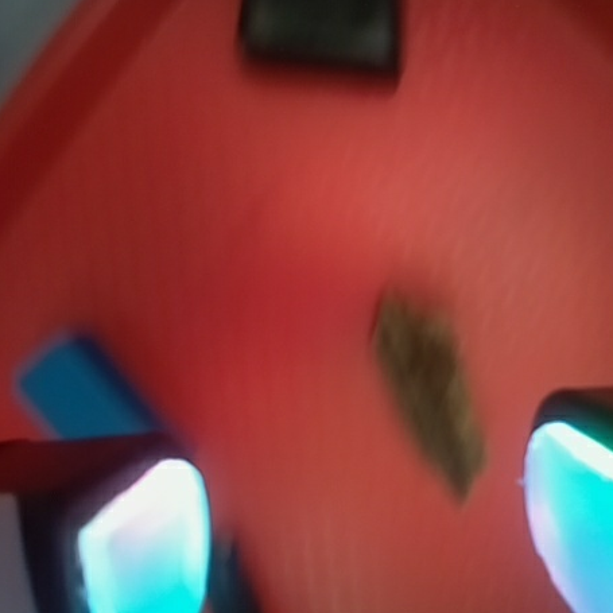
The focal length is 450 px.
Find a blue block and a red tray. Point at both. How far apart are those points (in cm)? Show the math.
Blue block: at (77, 391), depth ≈ 14.3 cm
Red tray: at (562, 174), depth ≈ 15.4 cm
Gap in the image plane ≈ 18.1 cm
Depth gap = 15.4 - 14.3 = 1.1 cm
Total distance = sqrt(gap in the image plane^2 + depth gap^2) = sqrt(18.1^2 + 1.1^2) = 18.1 cm
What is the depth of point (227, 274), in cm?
15.7
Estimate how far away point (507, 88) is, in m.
0.149
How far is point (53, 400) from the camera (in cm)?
14.4
